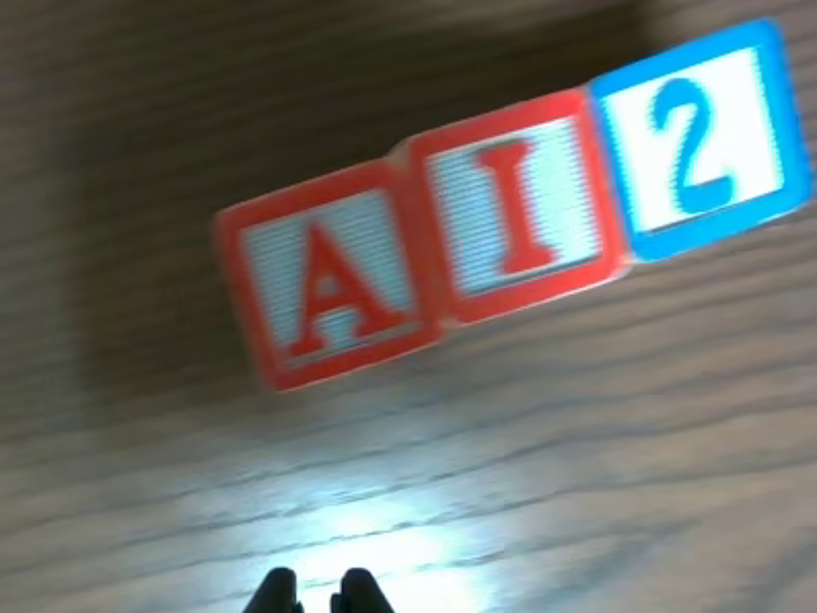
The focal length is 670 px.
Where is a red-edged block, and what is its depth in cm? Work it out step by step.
Position in the image: (332, 286)
Edges: (300, 183), (358, 368)
Apparent span = sqrt((358 - 300)**2 + (368 - 183)**2) = 194 px
True span ~ 3.0 cm
Distance from the camera = focal length * true span / apparent span = 670 * 3.0 / 194 = 10.4 cm
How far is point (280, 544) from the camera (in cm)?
14.1
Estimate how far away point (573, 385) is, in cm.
13.9
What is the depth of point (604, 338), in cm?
13.8
